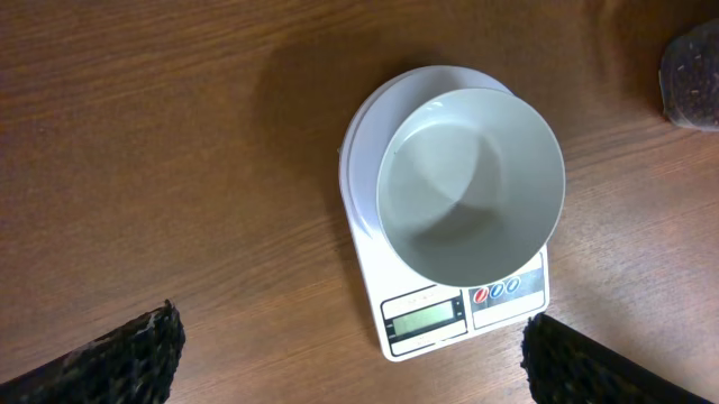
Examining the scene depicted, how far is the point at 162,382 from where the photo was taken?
0.085m

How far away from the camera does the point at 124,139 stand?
259 mm

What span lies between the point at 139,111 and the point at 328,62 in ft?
0.461

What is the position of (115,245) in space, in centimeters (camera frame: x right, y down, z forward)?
(-18.2, 3.1, 26.8)

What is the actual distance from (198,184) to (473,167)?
0.664 ft

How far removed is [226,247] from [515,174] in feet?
0.721

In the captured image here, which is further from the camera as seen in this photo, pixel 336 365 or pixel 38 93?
pixel 336 365

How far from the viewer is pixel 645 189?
13.22 inches

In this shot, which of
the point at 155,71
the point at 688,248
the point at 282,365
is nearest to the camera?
the point at 155,71

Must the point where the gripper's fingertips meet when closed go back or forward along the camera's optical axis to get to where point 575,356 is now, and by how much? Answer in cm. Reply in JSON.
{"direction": "back", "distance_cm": 1.9}

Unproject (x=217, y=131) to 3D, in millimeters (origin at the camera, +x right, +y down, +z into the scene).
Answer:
(-106, -52, 269)

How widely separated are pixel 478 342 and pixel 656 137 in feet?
0.817

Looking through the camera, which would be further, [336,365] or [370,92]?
[336,365]

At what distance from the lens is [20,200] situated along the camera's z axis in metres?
0.254

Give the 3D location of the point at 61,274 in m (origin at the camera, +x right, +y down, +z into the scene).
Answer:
(-0.220, 0.053, 0.265)

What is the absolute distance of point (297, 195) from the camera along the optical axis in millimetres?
284

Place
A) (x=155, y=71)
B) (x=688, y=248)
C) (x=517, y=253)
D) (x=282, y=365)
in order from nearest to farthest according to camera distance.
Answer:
(x=517, y=253)
(x=155, y=71)
(x=282, y=365)
(x=688, y=248)

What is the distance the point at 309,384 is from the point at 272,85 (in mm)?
245

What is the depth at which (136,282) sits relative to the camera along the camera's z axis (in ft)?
0.899

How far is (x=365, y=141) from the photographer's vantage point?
248 millimetres

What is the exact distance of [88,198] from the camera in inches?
10.27

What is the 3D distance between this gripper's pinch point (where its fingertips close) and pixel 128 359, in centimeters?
5.1

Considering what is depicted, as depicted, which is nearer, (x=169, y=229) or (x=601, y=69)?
(x=169, y=229)

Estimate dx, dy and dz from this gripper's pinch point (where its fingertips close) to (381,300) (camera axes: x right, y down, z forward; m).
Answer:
(0.017, 0.042, 0.188)

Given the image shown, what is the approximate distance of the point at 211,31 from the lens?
25.9 cm

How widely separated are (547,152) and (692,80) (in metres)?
0.165

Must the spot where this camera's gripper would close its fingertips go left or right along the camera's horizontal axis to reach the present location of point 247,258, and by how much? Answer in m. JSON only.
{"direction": "left", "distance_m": 0.087}
